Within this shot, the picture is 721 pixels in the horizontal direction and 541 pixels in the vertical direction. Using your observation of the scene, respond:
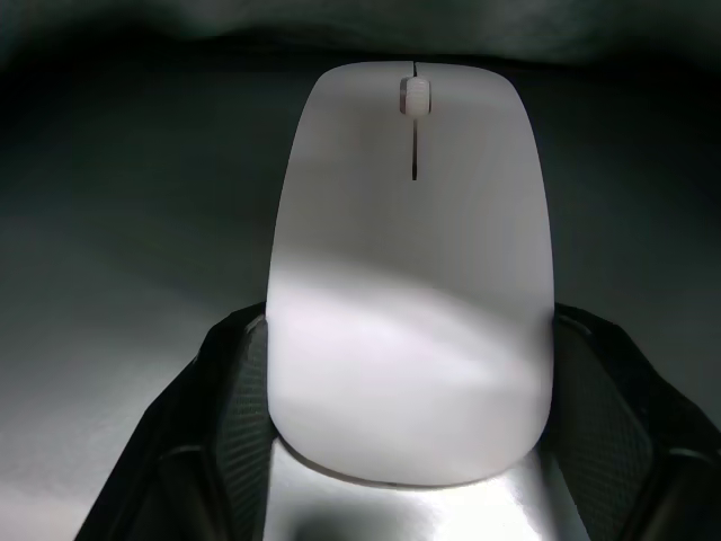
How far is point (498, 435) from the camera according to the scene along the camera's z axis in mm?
83

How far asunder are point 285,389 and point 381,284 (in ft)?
0.090

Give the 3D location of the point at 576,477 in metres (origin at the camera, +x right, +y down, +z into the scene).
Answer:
(0.039, 0.038, 0.080)

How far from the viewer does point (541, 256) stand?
9.0 centimetres

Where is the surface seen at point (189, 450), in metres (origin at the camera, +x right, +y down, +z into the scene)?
(-0.024, 0.025, 0.060)

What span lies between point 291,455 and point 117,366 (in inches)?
1.88

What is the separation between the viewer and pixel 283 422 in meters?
0.086

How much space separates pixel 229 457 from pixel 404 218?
0.184ft

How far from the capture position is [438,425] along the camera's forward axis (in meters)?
0.083

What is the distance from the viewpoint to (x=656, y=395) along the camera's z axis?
6.5 centimetres

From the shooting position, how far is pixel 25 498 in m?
0.090

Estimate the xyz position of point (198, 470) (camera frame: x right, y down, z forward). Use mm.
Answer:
(-23, 28, 61)

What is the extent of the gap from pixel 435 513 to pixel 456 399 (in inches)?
0.84

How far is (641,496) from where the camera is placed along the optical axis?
0.062 metres

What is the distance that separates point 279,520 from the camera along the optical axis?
0.081 metres

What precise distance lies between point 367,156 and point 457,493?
73 millimetres

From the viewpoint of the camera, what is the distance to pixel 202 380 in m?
0.070

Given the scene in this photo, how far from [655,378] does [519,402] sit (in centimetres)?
2.3
